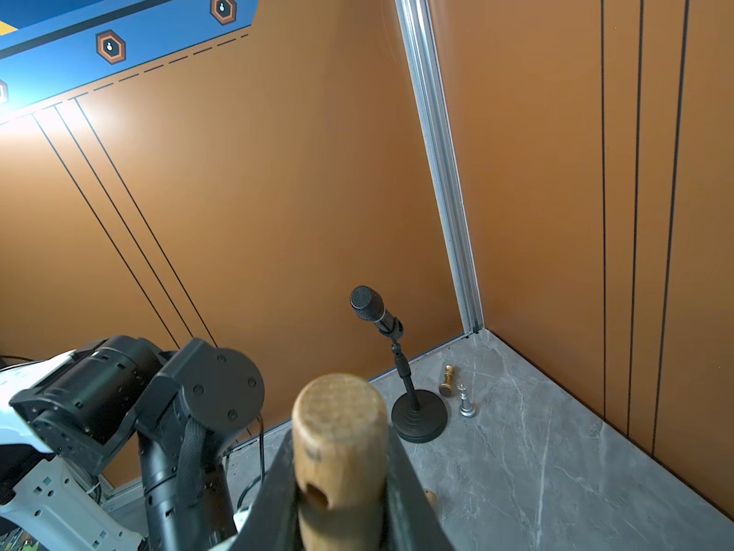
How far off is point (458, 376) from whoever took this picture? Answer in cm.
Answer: 72.4 centimeters
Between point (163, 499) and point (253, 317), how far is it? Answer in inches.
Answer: 20.0 inches
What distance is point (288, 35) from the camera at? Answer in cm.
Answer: 55.0 centimeters
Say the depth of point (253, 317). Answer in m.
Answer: 0.700 meters
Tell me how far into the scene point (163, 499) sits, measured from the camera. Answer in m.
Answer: 0.210 meters
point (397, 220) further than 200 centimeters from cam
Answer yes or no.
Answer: no
